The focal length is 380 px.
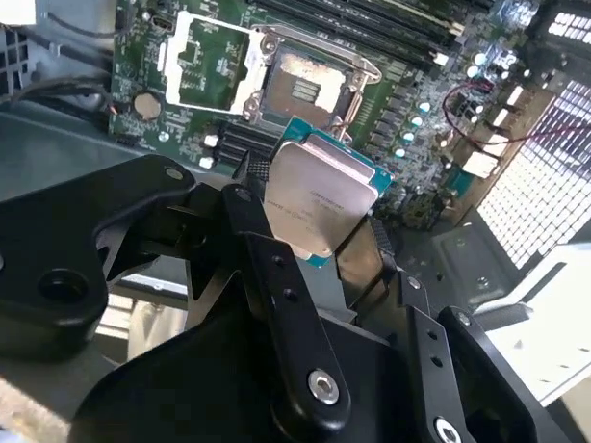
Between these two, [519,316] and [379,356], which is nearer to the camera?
[379,356]

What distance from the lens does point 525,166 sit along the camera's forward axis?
274 mm

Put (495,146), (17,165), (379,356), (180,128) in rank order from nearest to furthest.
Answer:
(379,356)
(17,165)
(495,146)
(180,128)

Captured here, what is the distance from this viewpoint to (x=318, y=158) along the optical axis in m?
0.135

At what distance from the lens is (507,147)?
0.291 meters

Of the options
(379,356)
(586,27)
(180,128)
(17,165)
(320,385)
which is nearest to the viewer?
(320,385)

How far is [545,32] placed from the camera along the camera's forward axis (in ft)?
0.854

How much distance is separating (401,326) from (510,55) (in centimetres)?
27.0

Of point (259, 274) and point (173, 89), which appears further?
point (173, 89)

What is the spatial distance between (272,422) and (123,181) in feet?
0.204

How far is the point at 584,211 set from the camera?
0.219m

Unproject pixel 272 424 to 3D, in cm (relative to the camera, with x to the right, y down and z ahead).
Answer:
(-0.4, 3.3, 6.1)

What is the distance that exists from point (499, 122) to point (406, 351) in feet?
0.880

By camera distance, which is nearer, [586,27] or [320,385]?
[320,385]

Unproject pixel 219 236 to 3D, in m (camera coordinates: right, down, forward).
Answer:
(-0.020, 0.004, 0.102)

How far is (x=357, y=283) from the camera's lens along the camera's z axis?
13.6 centimetres

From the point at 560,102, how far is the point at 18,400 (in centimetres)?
31.9

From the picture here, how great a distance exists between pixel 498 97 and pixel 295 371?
0.992ft

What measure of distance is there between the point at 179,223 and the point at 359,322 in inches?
2.58

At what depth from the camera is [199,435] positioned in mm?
55

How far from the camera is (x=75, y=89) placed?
0.306 m

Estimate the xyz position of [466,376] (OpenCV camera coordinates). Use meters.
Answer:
(0.046, 0.042, 0.102)

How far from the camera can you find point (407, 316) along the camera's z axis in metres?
0.099
